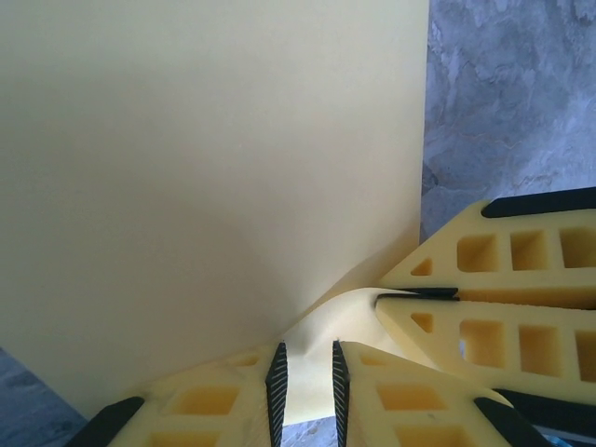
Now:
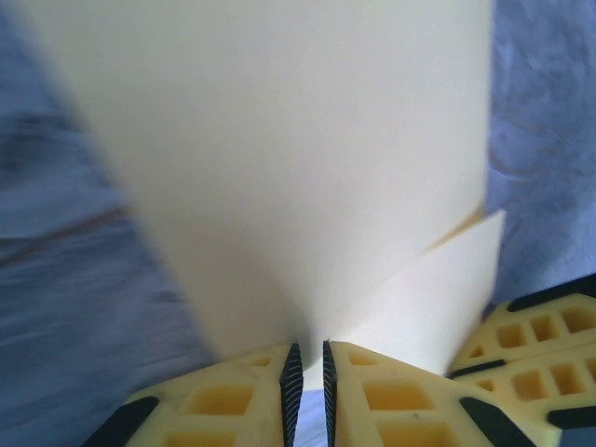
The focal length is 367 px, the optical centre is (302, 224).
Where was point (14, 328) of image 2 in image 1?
out of view
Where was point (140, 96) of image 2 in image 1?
out of view
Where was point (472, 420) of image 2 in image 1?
on the gripper
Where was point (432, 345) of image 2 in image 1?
hidden
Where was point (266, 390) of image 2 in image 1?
on the gripper
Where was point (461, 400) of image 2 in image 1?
on the gripper
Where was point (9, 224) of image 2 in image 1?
out of view
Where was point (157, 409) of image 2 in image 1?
on the gripper
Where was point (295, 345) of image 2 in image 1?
on the gripper
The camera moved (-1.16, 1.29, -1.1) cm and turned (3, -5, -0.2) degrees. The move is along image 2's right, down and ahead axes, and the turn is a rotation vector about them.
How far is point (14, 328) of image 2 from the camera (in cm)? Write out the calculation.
Same point in image 1: out of view, so can't triangulate
Estimated depth ≈ 5.5 cm
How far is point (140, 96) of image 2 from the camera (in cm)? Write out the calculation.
Same point in image 1: out of view, so can't triangulate
Estimated depth ≈ 5.7 cm
